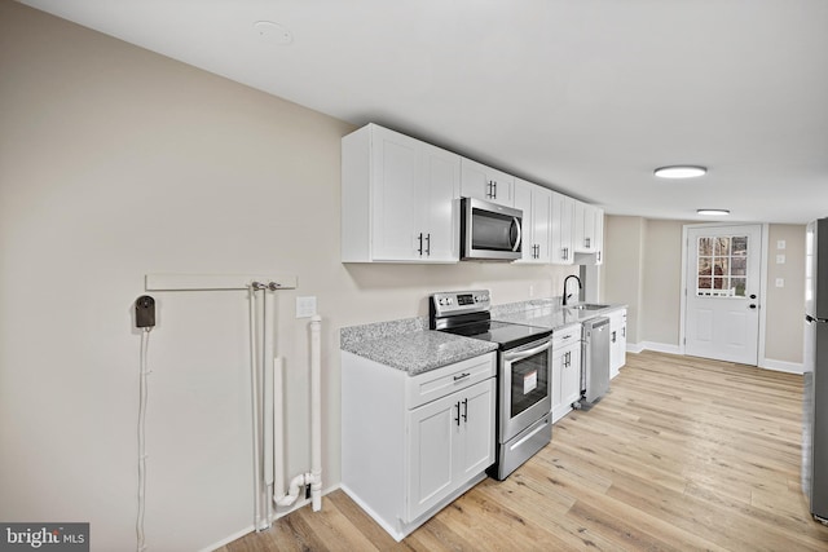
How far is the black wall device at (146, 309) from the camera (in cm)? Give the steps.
Opposite edges: (145, 294), (145, 329)
Physical size ~ 14.9 cm
Size in the image = 329 - 294 = 35 px
Focal length ~ 370 px
Depth = focal length * physical size / size in the image = 370 * 14.9 / 35 = 157.5 cm
